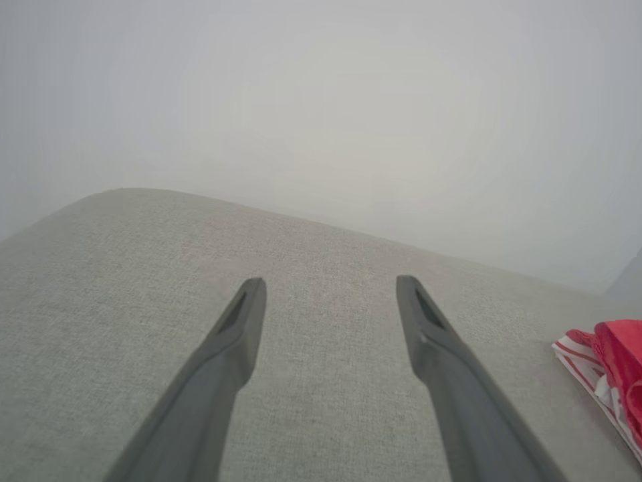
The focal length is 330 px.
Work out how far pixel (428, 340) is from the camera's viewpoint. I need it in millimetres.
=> 75 millimetres from the camera.
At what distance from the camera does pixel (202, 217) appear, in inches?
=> I'd say 15.2 inches.
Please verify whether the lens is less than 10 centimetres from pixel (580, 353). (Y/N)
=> N
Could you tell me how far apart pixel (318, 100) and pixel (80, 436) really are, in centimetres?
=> Best guess: 47.8 centimetres.
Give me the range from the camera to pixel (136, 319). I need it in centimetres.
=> It's about 24.6 centimetres away.
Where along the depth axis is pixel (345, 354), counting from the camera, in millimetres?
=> I'd estimate 249 millimetres.
